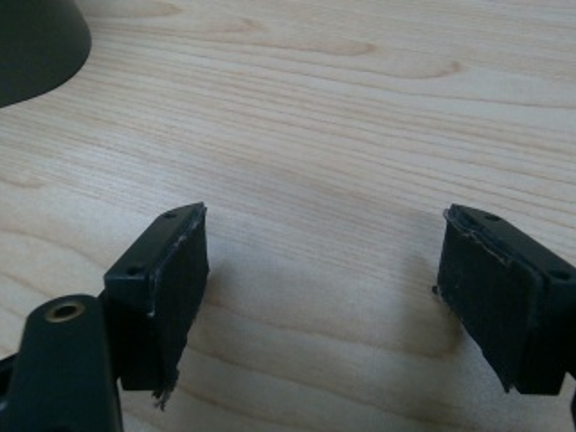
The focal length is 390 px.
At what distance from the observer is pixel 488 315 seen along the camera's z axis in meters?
0.074

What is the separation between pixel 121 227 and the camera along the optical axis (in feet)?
0.376

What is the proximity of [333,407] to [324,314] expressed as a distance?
22mm

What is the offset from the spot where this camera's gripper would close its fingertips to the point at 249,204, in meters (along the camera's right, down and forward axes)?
(-0.020, -0.012, 0.006)

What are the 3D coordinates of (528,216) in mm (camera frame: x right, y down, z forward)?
(72, 0, 118)

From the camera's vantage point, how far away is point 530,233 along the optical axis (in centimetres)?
11.5

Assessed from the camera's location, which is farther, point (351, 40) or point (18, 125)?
point (351, 40)

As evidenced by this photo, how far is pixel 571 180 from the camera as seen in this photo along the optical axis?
0.407 feet

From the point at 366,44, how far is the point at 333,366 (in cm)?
12.2

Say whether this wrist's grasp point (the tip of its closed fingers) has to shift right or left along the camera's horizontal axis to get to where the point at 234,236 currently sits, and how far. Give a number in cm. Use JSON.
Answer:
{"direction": "left", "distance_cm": 2.3}

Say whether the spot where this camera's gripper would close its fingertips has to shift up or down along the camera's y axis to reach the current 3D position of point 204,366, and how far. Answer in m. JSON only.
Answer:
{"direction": "down", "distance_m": 0.029}

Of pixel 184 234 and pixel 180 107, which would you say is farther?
pixel 180 107

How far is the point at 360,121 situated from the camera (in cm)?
13.5

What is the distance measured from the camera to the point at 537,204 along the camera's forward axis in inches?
4.71

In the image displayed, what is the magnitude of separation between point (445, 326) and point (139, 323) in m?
0.076

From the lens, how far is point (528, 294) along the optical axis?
0.064 metres

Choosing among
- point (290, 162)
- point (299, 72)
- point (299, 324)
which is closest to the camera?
point (299, 324)

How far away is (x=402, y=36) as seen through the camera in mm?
157

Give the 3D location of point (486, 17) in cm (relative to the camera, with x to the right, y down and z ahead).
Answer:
(8.3, -8.4, 16.4)

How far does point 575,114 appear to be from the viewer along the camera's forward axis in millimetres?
138

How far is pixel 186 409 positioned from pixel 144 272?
0.151ft

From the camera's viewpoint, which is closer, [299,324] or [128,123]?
[299,324]

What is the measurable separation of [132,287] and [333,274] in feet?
0.195

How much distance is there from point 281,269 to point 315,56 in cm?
8.9

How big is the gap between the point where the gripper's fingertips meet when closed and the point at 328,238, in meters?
0.004

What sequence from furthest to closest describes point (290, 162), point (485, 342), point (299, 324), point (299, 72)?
point (299, 72), point (290, 162), point (299, 324), point (485, 342)

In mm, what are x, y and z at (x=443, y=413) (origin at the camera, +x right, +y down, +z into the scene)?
(37, 46, 91)
